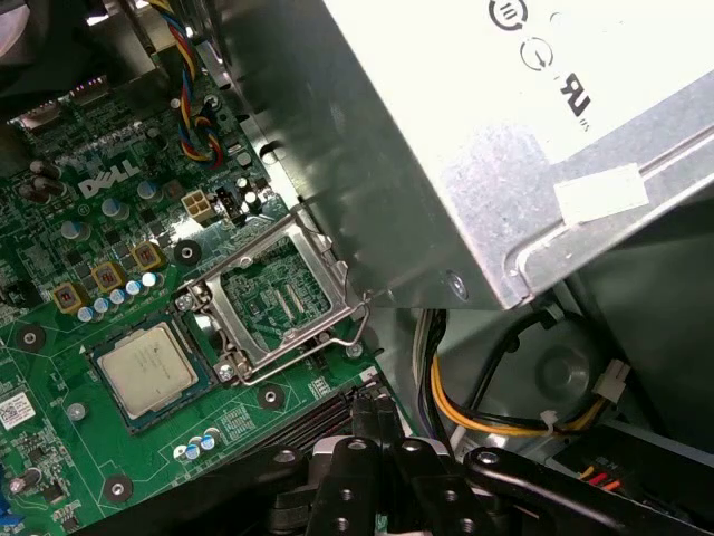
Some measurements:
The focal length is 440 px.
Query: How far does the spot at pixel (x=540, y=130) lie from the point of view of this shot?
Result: 7.0 centimetres.
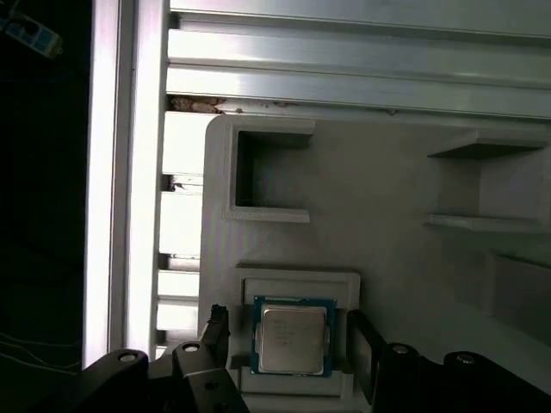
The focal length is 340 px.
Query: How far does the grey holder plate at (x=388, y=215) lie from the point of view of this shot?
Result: 16.7 centimetres.
